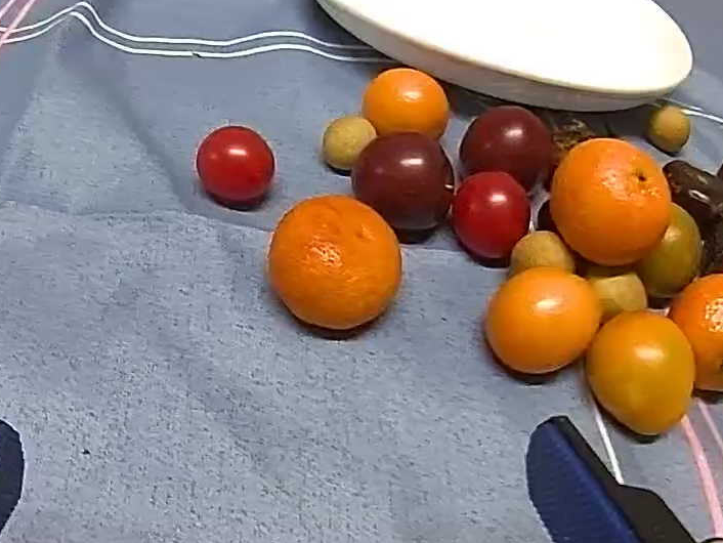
### When the white oval plate near (504, 14) is moved over to the cherry tomato near (230, 163), does it end up farther from the camera or closer to it?
closer

### Do you think the cherry tomato near (230, 163) is too wide for the gripper fingers if they open to 0.6 in? (Y/N)
Y

### Right or left? Which way must the cherry tomato near (230, 163) be moved for it to appear horizontally centred in the photo?
right

### hey, quick one: which side does the white oval plate near (504, 14) need to scoot toward to be centred horizontally in the picture?
left

### Compared with the cherry tomato near (230, 163), is the white oval plate near (504, 14) down or up in the picture?
up

